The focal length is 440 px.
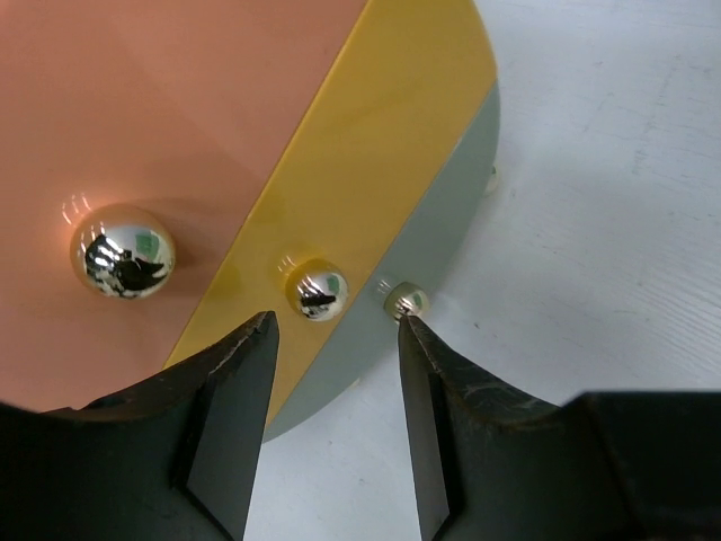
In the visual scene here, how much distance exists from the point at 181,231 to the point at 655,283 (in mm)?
223

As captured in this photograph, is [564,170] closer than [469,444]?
No

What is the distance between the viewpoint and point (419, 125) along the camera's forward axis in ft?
0.540

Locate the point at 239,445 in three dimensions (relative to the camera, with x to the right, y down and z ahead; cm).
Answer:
(-2.7, 4.1, 10.7)

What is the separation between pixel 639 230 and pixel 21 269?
0.260 metres

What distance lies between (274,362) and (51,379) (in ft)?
0.213

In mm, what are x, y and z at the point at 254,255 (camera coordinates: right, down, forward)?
(-31, -6, 142)

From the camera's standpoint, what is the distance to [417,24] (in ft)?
0.465

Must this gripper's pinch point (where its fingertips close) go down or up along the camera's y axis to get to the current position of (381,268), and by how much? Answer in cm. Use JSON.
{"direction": "up", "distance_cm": 1.9}

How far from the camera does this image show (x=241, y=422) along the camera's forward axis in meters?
0.108

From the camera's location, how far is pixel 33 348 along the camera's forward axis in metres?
0.119

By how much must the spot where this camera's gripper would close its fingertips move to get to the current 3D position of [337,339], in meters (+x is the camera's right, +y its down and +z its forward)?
(-0.001, 0.014, 0.057)

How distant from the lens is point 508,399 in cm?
7.7

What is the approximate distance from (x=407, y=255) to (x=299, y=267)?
0.067m

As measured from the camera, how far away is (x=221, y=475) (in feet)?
0.305

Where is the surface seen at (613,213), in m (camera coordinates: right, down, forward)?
(0.139, -0.033, 0.233)

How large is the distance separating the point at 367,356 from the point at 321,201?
112mm

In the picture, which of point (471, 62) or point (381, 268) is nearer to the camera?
point (471, 62)

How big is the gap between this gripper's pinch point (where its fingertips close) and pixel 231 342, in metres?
0.043

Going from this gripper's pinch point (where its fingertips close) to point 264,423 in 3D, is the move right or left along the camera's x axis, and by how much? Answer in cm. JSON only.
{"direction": "left", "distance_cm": 2.1}

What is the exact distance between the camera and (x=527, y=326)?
0.823ft

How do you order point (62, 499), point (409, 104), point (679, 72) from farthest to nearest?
1. point (679, 72)
2. point (409, 104)
3. point (62, 499)

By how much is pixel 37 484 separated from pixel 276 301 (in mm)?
115

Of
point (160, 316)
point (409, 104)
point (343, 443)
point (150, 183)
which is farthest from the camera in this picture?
point (343, 443)

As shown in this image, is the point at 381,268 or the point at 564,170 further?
the point at 564,170

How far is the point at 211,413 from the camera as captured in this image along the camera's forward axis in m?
0.085

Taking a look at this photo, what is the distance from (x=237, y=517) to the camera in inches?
4.16
